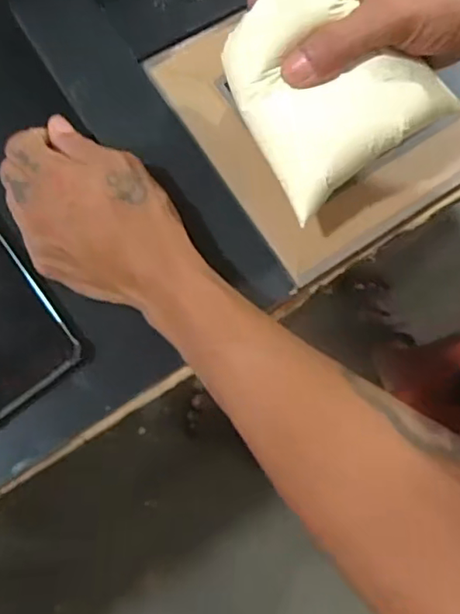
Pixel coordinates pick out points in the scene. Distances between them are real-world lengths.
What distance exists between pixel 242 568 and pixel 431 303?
67.8cm

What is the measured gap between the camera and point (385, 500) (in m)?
0.233

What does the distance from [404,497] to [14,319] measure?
24.0 cm

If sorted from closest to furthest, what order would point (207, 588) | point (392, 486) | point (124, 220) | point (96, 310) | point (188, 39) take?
point (392, 486) < point (124, 220) < point (96, 310) < point (188, 39) < point (207, 588)

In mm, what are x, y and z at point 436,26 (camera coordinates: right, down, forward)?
(107, -147, 292)

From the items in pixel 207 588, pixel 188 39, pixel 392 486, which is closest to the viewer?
pixel 392 486

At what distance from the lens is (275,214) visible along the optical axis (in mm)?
381

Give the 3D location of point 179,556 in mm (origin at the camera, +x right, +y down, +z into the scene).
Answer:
(-102, 475, 1175)

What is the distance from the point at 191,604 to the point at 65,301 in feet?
3.178

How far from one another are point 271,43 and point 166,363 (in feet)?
0.654

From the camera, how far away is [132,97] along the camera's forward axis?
0.388 m

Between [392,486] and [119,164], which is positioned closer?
[392,486]

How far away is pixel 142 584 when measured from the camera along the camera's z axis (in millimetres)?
1138

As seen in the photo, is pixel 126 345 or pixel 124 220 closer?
pixel 124 220

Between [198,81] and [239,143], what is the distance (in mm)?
55

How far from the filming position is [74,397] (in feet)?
1.166

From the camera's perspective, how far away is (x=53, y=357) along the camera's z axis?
34.5cm

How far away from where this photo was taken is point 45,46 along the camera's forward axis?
38.3 centimetres

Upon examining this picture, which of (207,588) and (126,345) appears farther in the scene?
(207,588)

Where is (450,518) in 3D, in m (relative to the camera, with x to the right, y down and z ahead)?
(0.078, 0.074, 0.223)

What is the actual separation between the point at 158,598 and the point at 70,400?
0.918m

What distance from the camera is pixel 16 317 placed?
1.151ft

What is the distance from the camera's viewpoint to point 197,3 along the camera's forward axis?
0.401 meters
